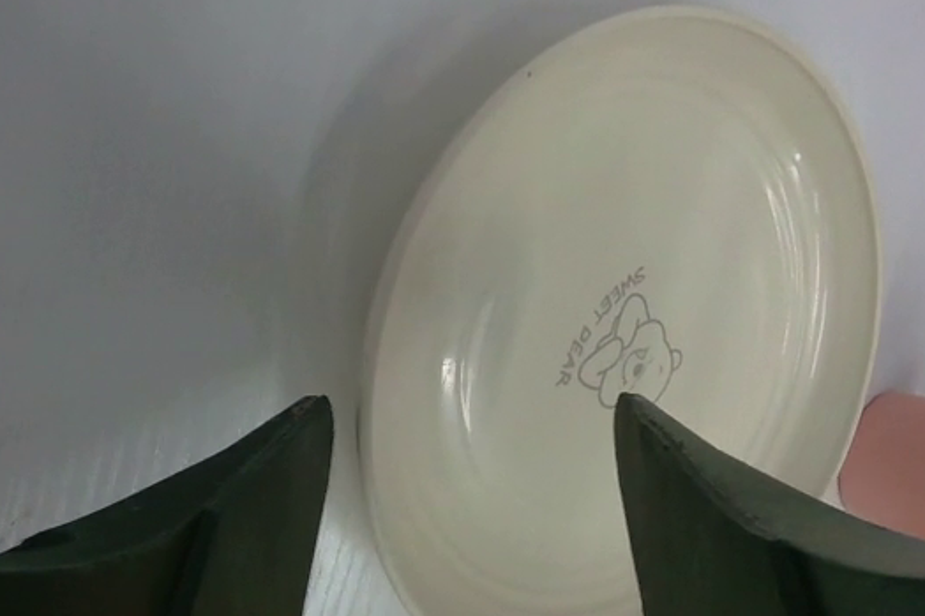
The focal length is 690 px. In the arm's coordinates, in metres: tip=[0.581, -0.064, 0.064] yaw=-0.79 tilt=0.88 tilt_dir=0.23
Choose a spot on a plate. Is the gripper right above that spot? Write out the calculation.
Plate: at (646, 221)
Where the gripper would land: (399, 380)
Gap right in the image ≈ 0.083 m
Gap up in the image ≈ 0.040 m
Image right, in the arm's axes = (cos(yaw), sin(yaw)) = (cos(-0.79), sin(-0.79)) = (0.704, -0.710)
Image up, in the arm's axes = (-sin(yaw), cos(yaw)) = (0.710, 0.704)
Move = gap right · image right + gap up · image up = 0.083 · (0.704, -0.710) + 0.040 · (0.710, 0.704) = (0.087, -0.031) m
New position = tip + move = (0.581, -0.064) + (0.087, -0.031) = (0.668, -0.095) m
Distance to move = √(0.087² + (-0.031)²) = 0.092 m
Lined up (within 0.02 m)? 0.092 ≥ 0.02, so no
